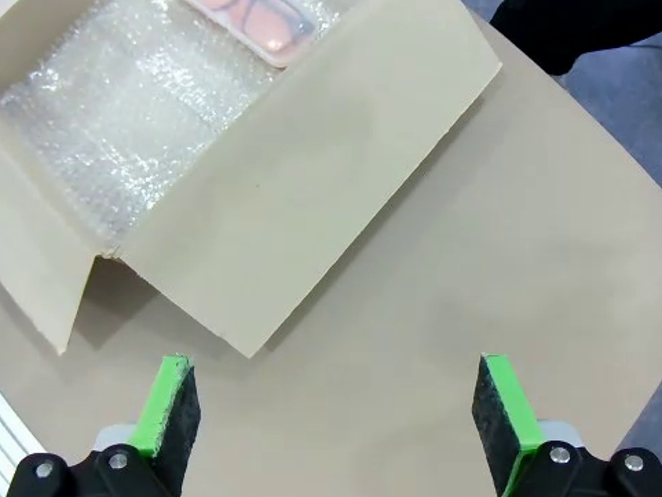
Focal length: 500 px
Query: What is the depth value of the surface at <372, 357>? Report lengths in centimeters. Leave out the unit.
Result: 40.6
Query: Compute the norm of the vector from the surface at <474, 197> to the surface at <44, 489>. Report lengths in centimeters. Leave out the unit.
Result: 40.7
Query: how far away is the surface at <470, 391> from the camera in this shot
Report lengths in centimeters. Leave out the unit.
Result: 40.4
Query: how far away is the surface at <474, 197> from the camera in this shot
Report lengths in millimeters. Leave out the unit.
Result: 431
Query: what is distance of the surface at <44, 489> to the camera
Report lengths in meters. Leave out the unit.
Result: 0.081
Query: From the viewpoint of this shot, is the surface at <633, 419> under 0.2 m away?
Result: No
